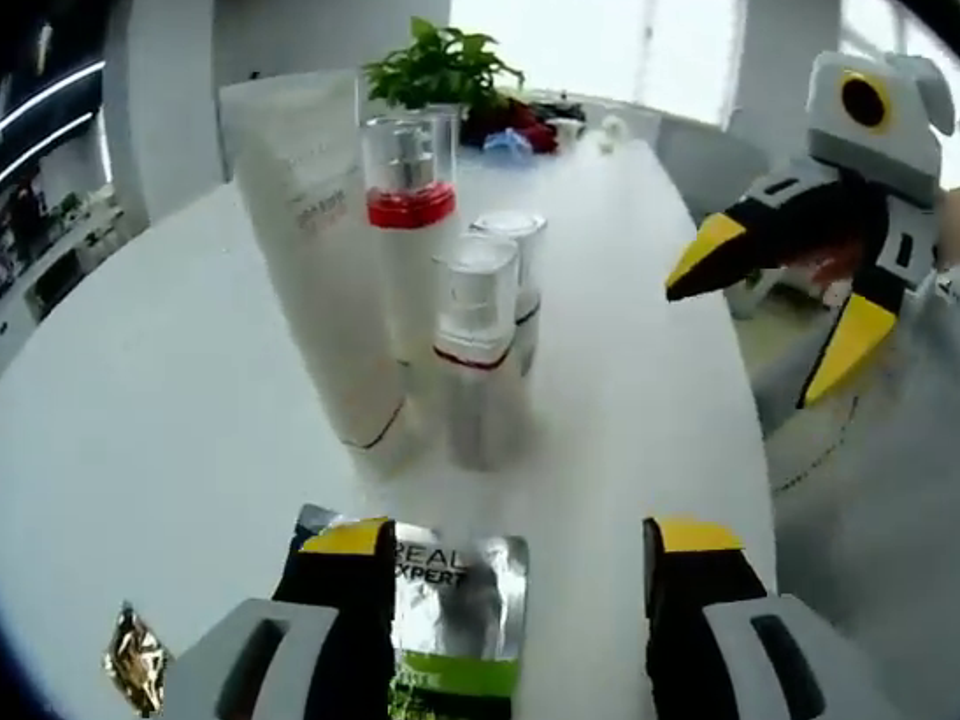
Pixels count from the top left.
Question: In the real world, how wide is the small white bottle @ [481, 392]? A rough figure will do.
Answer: 3 cm

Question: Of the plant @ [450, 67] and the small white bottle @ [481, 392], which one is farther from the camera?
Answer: the plant

